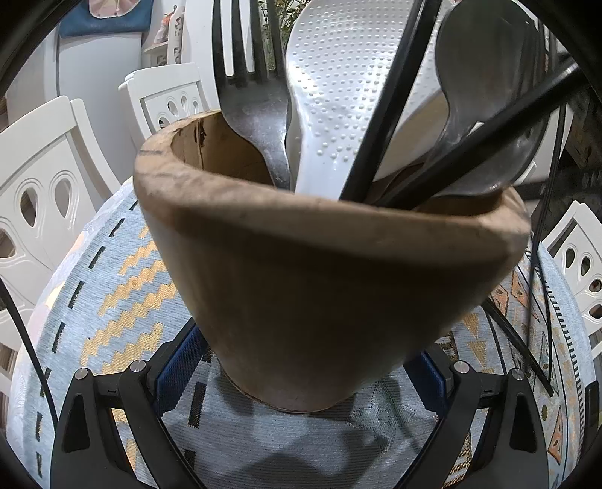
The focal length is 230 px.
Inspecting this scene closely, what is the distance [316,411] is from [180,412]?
7.5cm

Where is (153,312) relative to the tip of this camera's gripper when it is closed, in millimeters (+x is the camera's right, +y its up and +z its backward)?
(-100, -7, -3)

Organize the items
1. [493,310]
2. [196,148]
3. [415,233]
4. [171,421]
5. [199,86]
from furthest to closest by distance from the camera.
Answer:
[199,86] → [493,310] → [171,421] → [196,148] → [415,233]

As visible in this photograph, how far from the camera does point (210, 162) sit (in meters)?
0.069

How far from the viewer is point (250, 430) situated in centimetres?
9.4

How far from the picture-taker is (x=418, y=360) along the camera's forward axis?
0.264ft

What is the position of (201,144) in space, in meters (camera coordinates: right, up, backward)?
(-0.030, 0.034, -0.062)

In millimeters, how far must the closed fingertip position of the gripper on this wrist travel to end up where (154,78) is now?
540

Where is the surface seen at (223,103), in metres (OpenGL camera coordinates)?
(-0.025, 0.050, -0.063)

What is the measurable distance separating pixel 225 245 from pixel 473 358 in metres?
0.199

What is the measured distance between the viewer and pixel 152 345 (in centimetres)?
11.7

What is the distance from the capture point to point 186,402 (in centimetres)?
9.7

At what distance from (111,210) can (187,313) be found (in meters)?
0.176

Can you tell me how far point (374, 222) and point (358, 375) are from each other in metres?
0.057

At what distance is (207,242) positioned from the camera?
3.2 cm

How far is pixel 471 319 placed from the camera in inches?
6.18

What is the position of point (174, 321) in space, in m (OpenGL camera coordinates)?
(-0.081, -0.046, -0.132)

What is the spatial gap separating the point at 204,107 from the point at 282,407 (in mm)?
761

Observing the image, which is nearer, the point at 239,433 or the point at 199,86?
the point at 239,433

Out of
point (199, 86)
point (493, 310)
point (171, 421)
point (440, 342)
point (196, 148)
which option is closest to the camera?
point (196, 148)

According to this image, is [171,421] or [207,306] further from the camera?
[171,421]

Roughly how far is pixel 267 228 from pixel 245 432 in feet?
0.389

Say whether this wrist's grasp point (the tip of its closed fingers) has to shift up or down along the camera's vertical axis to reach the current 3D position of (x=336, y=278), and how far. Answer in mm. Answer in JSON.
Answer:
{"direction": "up", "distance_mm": 31}

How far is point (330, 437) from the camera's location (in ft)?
0.312

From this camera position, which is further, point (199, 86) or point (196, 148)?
point (199, 86)

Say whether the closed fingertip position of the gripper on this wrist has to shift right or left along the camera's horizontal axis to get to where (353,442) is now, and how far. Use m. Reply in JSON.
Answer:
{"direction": "right", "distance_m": 0.030}

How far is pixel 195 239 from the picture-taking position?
32mm
